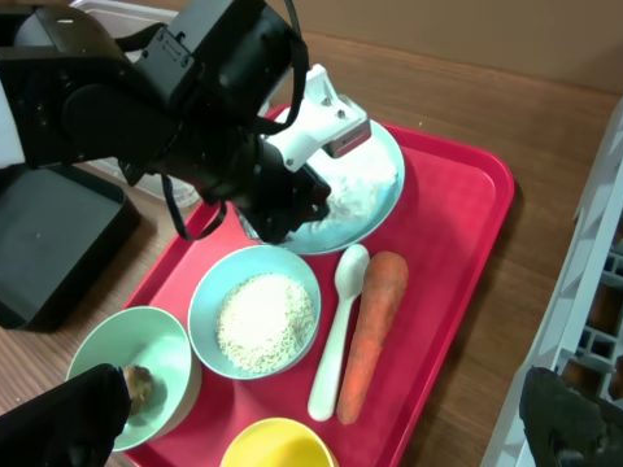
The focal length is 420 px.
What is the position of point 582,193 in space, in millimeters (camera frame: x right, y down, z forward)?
(256, -37, 389)

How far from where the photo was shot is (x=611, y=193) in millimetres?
281

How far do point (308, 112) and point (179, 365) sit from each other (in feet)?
0.83

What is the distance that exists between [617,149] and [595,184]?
0.04 m

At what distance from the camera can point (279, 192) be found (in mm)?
325

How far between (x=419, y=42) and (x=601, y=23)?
0.20 meters

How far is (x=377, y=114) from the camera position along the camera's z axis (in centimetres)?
49.9

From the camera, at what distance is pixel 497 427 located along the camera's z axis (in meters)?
0.31

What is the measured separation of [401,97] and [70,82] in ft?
1.28

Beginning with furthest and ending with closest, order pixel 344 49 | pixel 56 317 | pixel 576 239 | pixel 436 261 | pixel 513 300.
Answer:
pixel 344 49, pixel 56 317, pixel 436 261, pixel 513 300, pixel 576 239

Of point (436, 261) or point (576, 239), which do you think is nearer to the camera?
point (576, 239)

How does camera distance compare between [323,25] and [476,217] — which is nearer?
[476,217]

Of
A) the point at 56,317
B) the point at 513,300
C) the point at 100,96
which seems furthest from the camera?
the point at 56,317

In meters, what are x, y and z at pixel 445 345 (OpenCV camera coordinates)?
(0.109, 0.091, 0.337)

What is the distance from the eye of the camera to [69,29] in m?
0.21

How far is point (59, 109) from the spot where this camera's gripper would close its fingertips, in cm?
18.1

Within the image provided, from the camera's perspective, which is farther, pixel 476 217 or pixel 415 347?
pixel 476 217

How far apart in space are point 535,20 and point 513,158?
0.464 ft

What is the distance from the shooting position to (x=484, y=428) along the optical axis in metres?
0.32

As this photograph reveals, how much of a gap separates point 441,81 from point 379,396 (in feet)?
1.21

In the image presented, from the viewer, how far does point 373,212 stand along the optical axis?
403mm

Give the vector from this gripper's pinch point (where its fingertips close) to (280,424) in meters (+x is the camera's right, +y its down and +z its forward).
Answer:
(-0.022, 0.092, 0.184)

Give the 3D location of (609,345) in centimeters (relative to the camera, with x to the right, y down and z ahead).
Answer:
(22.9, 8.6, 31.5)

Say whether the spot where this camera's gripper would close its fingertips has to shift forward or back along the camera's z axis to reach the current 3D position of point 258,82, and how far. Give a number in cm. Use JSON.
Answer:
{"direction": "forward", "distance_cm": 16.0}

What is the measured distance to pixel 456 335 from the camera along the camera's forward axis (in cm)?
35.6

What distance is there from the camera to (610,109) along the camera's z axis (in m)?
0.43

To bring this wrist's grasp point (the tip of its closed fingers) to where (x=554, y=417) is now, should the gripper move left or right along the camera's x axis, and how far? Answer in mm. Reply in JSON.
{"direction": "right", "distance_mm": 46}
